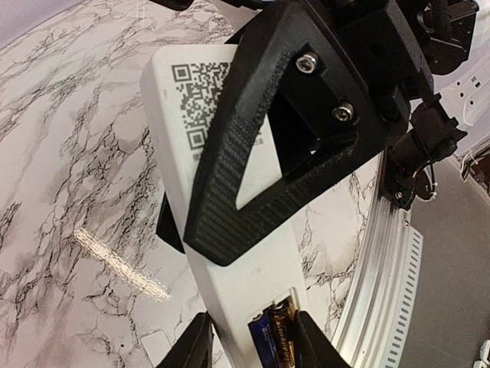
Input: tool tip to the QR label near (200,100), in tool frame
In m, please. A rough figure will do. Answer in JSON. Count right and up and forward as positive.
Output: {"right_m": -0.01, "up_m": 0.08, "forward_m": 0.01}
